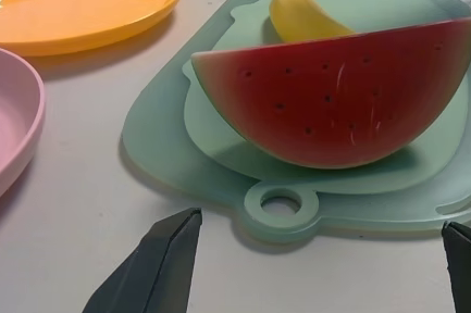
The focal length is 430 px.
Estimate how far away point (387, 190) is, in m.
0.21
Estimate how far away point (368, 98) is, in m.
0.20
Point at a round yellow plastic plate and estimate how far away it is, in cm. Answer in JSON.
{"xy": [66, 0], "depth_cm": 37.4}
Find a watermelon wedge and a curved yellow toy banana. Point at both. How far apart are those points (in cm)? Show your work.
Watermelon wedge: at (333, 102), depth ≈ 19.3 cm
Curved yellow toy banana: at (299, 21), depth ≈ 29.8 cm
Difference in the image plane ≈ 8.4 cm
Depth difference = 29.8 - 19.3 = 10.5 cm
Total distance = √(difference in the image plane² + depth difference²) = √(8.4² + 10.5²) = 13.4 cm
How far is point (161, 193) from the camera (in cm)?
21.3
